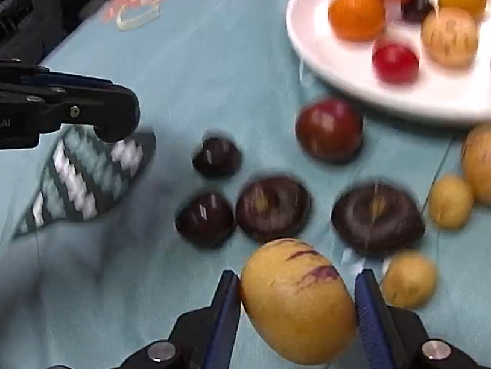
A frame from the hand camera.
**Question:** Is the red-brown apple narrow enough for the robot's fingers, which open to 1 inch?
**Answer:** no

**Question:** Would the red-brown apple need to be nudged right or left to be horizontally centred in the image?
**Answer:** left

